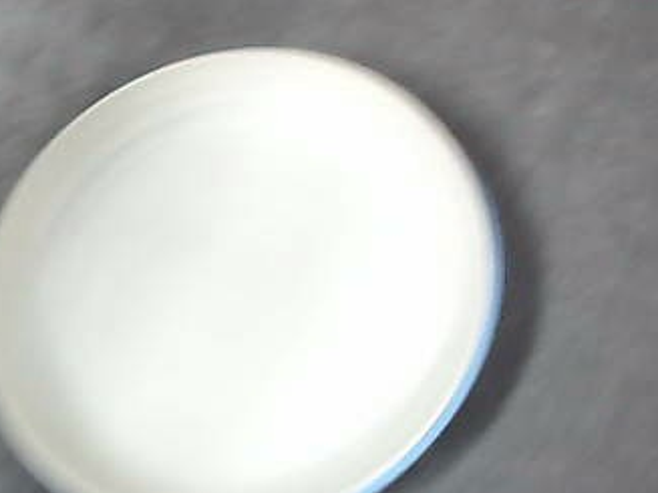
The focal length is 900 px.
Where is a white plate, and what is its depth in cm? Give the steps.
Pixel: (240, 290)
Endpoints: (27, 464), (444, 131)
Span in the image = √((444 − 27)² + (464 − 131)²) = 534 px
Real span ≈ 20.2 cm
Depth = focal length × real span / span in the image = 900 × 20.2 / 534 = 34.0 cm
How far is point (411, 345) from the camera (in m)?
0.329
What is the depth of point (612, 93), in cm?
34.6
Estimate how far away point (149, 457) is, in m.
0.352
